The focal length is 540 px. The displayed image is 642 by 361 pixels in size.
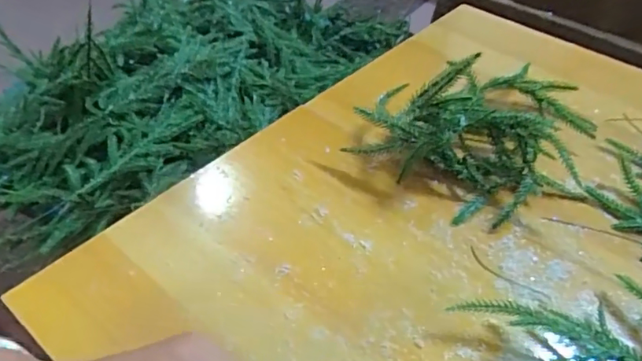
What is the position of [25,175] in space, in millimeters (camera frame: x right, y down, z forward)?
(-367, -6, 669)

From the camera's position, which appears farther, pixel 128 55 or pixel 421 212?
pixel 128 55

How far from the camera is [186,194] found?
427 millimetres

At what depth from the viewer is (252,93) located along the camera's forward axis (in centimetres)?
74.4

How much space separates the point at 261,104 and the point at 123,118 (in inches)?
6.98

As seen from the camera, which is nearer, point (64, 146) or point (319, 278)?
point (319, 278)

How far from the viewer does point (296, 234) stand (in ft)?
1.33

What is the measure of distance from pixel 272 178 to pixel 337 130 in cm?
8.2

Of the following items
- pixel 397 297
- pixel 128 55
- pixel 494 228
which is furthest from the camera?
pixel 128 55

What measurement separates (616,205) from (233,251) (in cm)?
30.0

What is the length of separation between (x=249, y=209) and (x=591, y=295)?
253 millimetres

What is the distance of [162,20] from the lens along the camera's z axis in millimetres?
841

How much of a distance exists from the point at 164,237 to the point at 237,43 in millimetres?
494

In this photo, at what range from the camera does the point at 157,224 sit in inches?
15.95

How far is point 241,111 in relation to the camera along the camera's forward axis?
733 mm

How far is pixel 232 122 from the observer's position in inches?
28.04

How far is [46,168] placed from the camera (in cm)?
67.8

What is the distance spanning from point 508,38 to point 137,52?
1.692ft

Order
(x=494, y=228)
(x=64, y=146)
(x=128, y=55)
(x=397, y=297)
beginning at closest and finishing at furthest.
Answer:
(x=397, y=297) → (x=494, y=228) → (x=64, y=146) → (x=128, y=55)

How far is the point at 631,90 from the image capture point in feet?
1.79

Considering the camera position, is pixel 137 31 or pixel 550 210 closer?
pixel 550 210

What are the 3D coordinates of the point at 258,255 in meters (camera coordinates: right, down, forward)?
(-0.045, 0.054, 0.387)

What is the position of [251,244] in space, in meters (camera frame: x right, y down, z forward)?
(-0.051, 0.047, 0.395)
